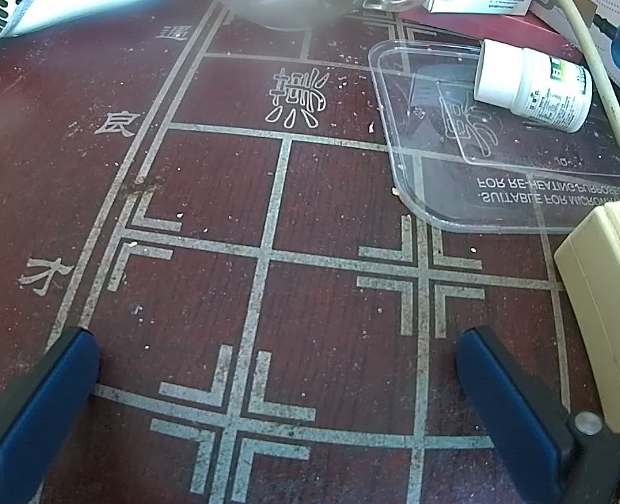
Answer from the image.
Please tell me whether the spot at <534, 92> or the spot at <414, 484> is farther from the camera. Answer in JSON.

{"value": "spot at <534, 92>"}

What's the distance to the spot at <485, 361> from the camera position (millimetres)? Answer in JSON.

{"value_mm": 94}

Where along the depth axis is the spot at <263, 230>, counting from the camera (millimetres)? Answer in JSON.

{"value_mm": 128}

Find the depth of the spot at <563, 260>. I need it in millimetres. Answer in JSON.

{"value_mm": 124}

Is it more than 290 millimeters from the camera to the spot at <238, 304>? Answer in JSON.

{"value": false}

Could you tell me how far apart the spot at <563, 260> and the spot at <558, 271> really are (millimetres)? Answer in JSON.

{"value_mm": 6}

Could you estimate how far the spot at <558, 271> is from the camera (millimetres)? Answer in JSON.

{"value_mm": 128}

